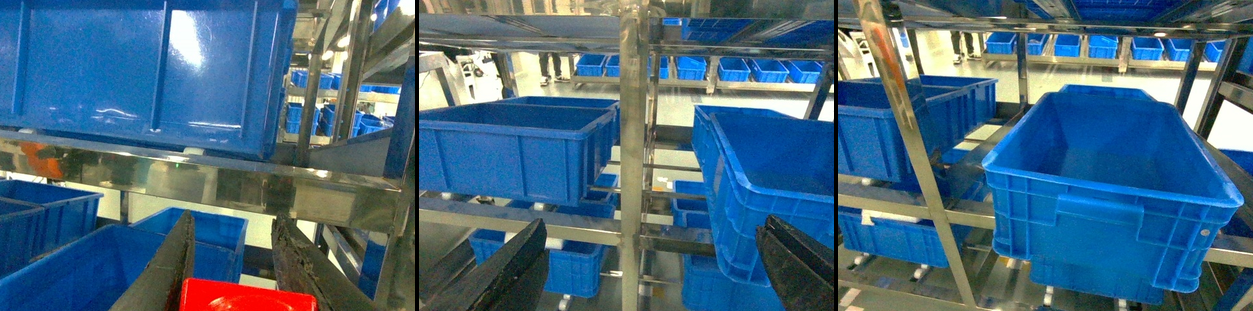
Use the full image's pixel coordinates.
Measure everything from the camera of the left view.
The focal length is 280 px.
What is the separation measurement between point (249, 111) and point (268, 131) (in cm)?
3.2

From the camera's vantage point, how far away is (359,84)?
819 millimetres

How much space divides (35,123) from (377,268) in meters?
0.422

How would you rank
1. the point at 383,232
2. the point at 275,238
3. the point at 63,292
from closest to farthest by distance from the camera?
1. the point at 275,238
2. the point at 383,232
3. the point at 63,292

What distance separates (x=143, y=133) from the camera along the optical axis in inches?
12.65

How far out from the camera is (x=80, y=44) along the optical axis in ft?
1.105

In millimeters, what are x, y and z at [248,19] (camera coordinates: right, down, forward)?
(43, -144, 290)

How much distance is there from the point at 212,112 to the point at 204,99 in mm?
17

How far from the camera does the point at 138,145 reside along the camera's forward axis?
1.089 feet

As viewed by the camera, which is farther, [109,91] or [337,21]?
[337,21]

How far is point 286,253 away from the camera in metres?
0.082

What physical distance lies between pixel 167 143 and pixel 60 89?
0.529 feet

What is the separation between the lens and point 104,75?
0.332 m

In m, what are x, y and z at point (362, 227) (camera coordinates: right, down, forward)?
(0.138, 0.064, 0.241)

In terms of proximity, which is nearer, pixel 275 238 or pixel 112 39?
pixel 275 238

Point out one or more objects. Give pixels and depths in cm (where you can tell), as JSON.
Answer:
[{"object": "small red plastic block", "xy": [248, 302], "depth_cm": 5.7}, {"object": "dark blue ribbed crate", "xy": [134, 63], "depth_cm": 32.1}, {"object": "shiny steel shelf", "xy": [209, 182]}]

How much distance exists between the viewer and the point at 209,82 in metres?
0.304

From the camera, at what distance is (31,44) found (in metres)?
0.354
